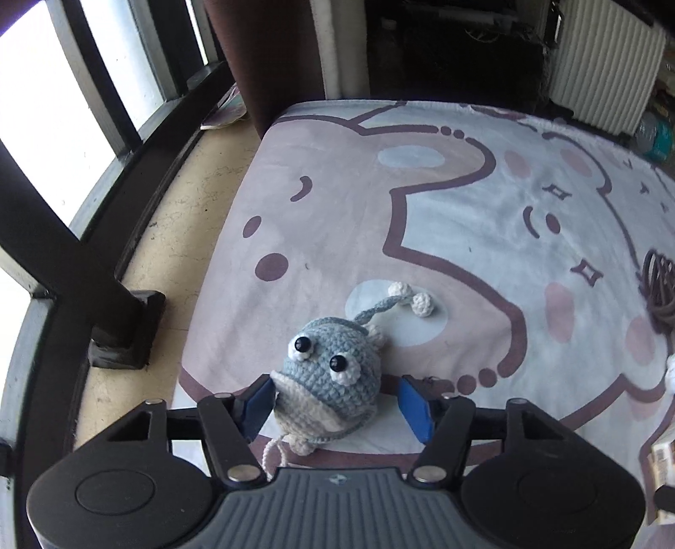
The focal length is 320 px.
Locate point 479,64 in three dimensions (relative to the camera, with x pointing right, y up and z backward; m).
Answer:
(0.311, 0.532, -0.480)

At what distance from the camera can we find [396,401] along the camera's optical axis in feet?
0.56

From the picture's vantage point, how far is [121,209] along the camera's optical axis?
22.4 cm

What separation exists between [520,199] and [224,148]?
1.337 ft

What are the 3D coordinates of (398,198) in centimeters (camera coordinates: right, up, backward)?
(5.1, 9.0, -24.5)

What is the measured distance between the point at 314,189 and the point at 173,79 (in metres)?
0.26

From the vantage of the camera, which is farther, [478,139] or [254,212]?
[478,139]

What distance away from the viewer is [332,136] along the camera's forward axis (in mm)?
298

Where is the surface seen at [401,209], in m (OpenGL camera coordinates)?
(0.052, 0.079, -0.239)

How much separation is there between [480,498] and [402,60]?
74.0 centimetres

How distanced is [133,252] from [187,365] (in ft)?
0.72

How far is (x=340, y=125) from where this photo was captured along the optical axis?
0.999 feet

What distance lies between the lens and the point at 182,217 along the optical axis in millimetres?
349

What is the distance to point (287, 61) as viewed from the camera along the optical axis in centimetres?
27.6

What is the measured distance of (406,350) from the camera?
18.4 cm

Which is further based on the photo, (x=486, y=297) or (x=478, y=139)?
(x=478, y=139)

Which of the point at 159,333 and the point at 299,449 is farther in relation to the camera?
the point at 159,333

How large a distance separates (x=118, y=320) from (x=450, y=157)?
0.35 metres

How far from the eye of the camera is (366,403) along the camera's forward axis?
135 millimetres

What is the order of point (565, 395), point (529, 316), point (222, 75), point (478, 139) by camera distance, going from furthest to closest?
point (222, 75) > point (478, 139) > point (529, 316) > point (565, 395)

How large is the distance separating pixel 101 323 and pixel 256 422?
7.80 inches

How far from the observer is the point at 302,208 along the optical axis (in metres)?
0.25

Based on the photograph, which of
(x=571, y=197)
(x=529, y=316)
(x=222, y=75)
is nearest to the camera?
(x=529, y=316)
